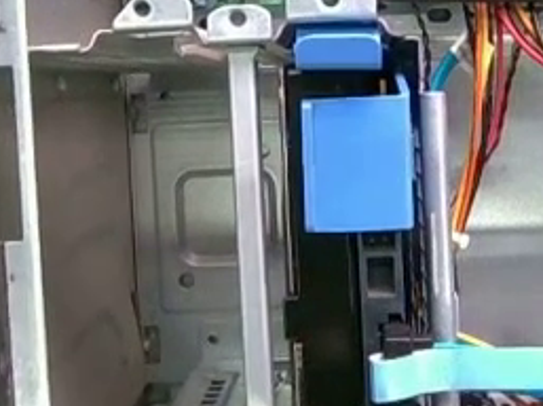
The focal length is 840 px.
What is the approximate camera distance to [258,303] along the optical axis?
0.170 metres

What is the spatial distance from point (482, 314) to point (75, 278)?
15.6cm

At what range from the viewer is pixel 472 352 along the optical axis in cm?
15.8

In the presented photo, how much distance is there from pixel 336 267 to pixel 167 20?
0.191 feet

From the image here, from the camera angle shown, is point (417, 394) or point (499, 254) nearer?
point (417, 394)

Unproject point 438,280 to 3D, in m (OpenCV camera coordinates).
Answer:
(0.035, 0.016, 0.173)

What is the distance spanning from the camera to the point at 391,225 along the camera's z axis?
6.40 inches

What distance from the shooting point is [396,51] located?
6.55 inches

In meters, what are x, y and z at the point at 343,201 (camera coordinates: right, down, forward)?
(0.014, 0.000, 0.162)

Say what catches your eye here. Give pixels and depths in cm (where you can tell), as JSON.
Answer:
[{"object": "flat light-blue data cable", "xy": [533, 377]}, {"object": "disk", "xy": [398, 305], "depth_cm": 16.8}, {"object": "blue plastic rail", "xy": [358, 159], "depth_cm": 16.1}]

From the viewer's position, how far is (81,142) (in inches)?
10.52

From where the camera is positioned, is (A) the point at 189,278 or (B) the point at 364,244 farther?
(A) the point at 189,278

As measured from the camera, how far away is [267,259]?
0.562 ft

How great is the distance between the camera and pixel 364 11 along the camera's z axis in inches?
6.14

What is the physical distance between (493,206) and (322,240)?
166 millimetres

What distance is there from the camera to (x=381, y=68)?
6.54 inches

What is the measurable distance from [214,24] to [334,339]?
66 mm
